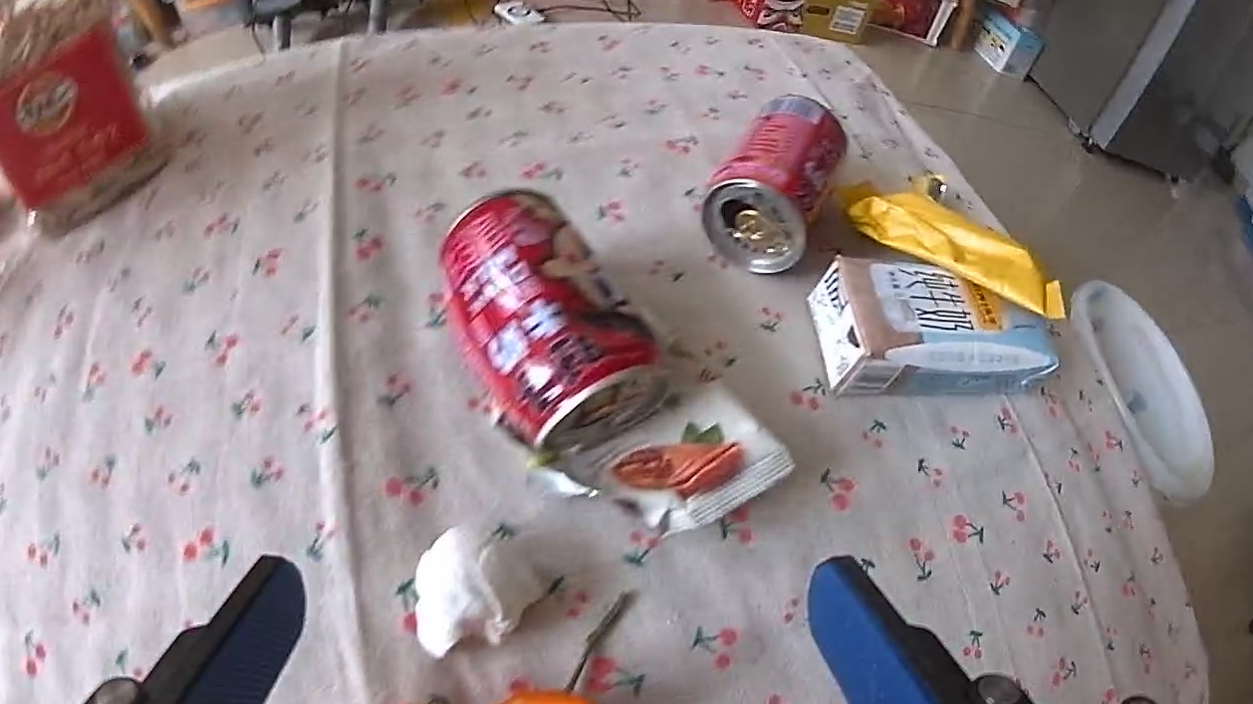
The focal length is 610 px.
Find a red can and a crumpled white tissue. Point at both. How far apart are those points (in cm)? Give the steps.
Red can: at (551, 325), depth ≈ 18.1 cm
Crumpled white tissue: at (476, 588), depth ≈ 17.0 cm
Difference across the image ≈ 8.0 cm
Depth difference = 18.1 − 17.0 = 1.1 cm
Straight-line distance = √(difference across the image² + depth difference²) = √(8.0² + 1.1²) = 8.1 cm
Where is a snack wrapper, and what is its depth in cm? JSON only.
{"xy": [680, 469], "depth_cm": 20.2}
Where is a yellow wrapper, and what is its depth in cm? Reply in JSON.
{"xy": [954, 245], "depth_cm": 22.6}
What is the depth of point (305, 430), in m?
0.20
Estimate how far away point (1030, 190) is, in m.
0.90
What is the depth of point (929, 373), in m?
0.22
